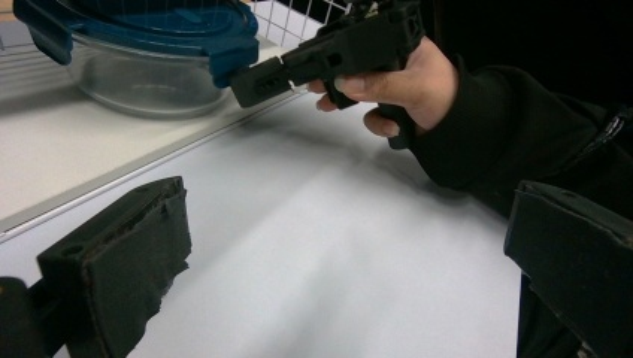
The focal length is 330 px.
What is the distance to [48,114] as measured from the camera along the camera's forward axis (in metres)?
0.217

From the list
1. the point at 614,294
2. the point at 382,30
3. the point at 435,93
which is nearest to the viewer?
the point at 614,294

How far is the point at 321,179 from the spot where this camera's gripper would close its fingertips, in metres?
0.164

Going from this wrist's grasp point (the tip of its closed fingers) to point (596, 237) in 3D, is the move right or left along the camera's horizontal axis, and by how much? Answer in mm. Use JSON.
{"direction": "right", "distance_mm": 48}

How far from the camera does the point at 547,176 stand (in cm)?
25.9

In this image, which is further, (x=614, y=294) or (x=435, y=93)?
(x=435, y=93)

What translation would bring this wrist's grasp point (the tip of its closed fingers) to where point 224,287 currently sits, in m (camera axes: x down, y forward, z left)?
(0.054, 0.070, 0.062)

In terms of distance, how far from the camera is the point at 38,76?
241mm

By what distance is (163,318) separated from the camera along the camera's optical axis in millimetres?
162

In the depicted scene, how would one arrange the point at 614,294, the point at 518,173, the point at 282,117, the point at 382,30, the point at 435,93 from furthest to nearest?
the point at 282,117 > the point at 518,173 > the point at 435,93 > the point at 382,30 > the point at 614,294

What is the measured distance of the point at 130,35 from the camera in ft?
0.637

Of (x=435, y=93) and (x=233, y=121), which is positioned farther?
(x=233, y=121)

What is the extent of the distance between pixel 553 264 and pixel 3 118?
290mm

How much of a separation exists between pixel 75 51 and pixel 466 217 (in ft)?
1.077

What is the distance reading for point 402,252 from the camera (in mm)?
244

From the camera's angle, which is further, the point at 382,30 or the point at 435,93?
the point at 435,93

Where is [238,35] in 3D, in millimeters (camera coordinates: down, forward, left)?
(-106, 236, 57)

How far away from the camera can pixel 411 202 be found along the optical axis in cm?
29.1

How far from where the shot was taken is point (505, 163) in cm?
25.2

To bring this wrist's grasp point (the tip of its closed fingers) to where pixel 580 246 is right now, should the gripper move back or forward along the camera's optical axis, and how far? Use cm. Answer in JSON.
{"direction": "back", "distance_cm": 4.4}

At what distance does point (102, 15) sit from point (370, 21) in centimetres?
16.4

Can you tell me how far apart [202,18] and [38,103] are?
0.128 metres

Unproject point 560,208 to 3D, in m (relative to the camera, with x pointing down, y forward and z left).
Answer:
(0.007, 0.074, -0.056)

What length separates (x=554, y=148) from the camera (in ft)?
0.819

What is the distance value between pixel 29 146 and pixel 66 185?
0.131 ft

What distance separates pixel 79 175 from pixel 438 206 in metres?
0.276

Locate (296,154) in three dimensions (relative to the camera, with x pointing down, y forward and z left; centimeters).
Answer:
(-2.2, 29.1, 1.8)
